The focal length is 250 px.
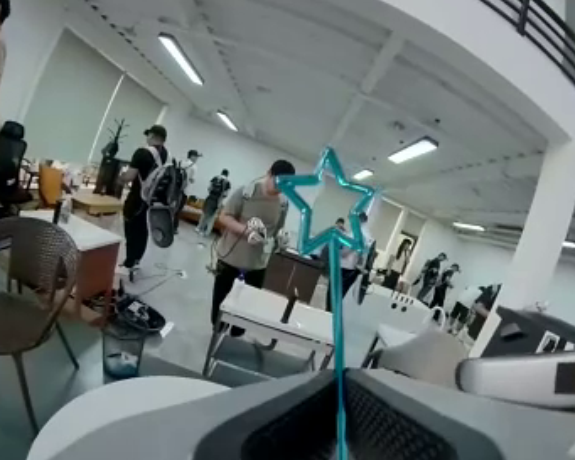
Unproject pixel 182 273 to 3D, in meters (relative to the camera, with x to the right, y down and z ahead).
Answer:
(-1.444, 0.584, 3.461)

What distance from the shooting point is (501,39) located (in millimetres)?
1077

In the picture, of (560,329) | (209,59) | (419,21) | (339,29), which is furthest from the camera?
(209,59)

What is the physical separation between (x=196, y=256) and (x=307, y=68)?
3.331 meters

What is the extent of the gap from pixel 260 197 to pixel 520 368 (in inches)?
79.58

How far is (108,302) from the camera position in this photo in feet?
5.774

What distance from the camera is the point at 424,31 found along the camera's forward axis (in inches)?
46.40

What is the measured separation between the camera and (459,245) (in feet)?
14.503

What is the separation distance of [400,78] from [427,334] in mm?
2338

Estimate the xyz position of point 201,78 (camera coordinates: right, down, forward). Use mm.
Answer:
(-1312, -2190, 3460)

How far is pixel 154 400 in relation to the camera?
0.448 metres

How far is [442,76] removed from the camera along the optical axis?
5.875ft

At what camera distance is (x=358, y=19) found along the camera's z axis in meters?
1.652

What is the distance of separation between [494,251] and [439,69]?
13.739ft

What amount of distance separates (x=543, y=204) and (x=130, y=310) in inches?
133.94

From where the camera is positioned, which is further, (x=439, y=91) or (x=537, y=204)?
(x=439, y=91)

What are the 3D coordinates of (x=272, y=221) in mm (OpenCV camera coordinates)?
(-125, -70, 2098)

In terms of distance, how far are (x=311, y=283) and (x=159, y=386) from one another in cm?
327.4

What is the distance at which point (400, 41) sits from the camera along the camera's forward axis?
1.435 metres

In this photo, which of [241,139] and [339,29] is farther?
[241,139]

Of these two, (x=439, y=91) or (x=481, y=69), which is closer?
(x=481, y=69)

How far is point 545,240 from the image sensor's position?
1230mm

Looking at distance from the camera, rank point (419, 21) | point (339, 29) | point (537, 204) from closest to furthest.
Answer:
1. point (419, 21)
2. point (537, 204)
3. point (339, 29)
